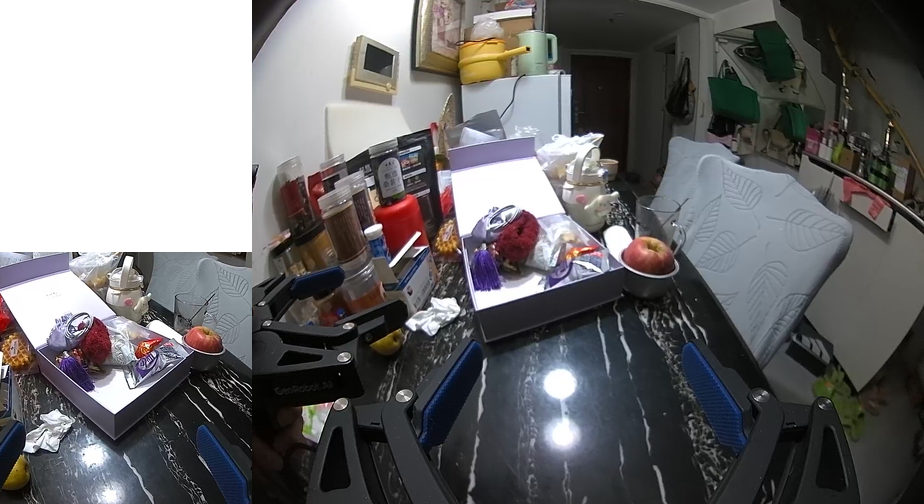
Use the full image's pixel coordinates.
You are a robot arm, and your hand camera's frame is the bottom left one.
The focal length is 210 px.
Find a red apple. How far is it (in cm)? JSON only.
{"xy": [202, 338], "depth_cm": 38.0}
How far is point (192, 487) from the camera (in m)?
0.23
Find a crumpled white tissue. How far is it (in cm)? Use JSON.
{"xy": [50, 430], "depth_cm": 29.2}
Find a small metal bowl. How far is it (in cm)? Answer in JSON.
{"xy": [206, 360], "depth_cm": 38.7}
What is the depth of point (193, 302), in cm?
50.3
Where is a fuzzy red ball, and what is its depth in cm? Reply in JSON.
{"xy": [94, 338], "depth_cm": 37.2}
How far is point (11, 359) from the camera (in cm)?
42.0
